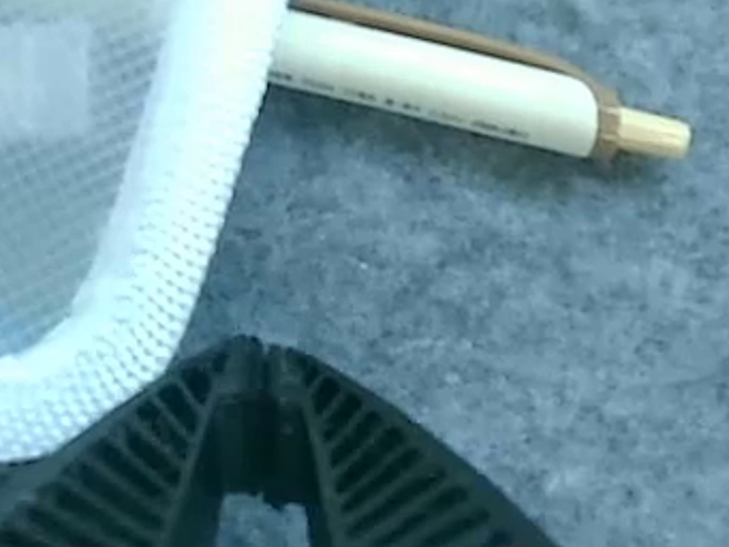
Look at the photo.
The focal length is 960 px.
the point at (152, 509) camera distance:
4 in.
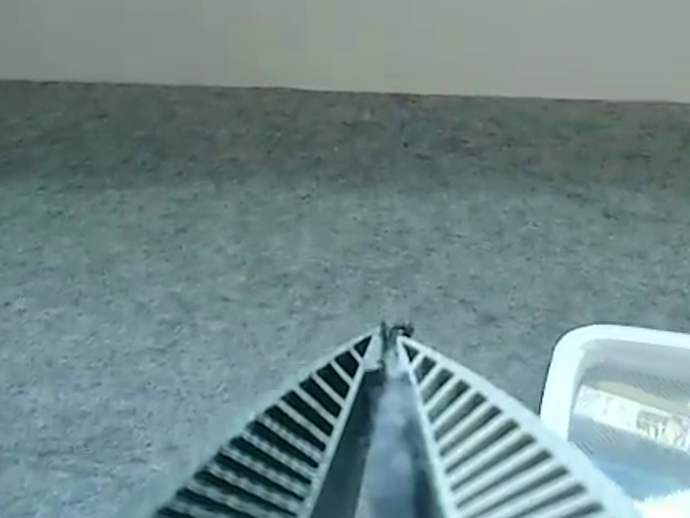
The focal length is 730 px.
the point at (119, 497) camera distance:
11 in.
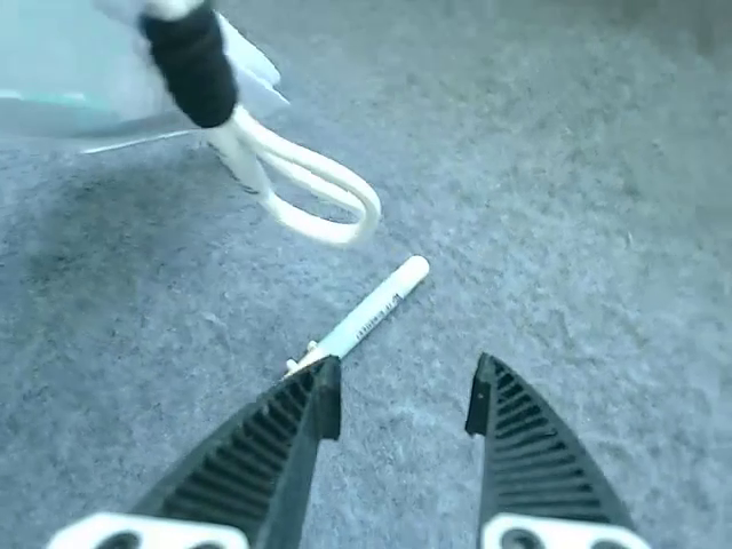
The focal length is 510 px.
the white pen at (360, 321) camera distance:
9 in.
